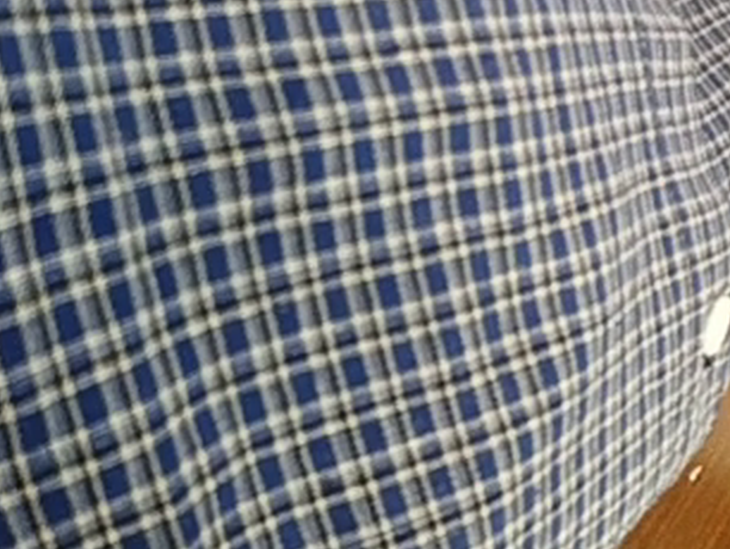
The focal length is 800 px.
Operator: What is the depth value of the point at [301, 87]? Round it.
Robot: 0.10 m
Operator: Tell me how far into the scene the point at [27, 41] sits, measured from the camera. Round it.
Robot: 0.07 m
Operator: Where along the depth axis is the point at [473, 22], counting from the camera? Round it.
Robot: 0.11 m
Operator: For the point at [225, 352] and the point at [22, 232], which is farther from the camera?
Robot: the point at [225, 352]
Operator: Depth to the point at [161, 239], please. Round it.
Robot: 0.09 m
